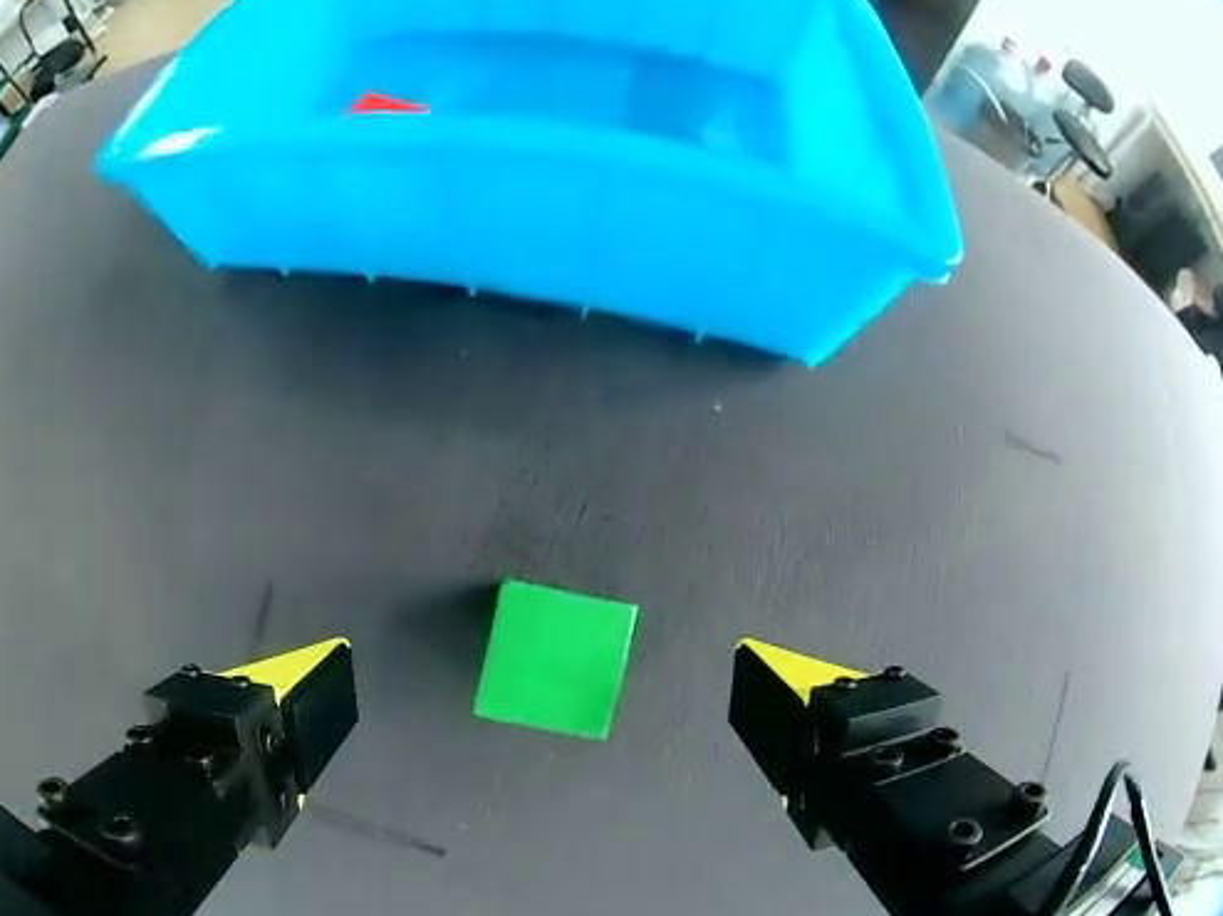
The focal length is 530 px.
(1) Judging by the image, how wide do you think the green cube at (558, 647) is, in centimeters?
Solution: 2.9 cm
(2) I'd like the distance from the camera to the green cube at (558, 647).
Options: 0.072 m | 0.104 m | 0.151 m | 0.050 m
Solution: 0.104 m
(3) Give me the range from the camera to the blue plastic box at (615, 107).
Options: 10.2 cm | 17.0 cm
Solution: 17.0 cm
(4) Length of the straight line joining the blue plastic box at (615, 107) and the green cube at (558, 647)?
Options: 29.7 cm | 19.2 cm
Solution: 19.2 cm
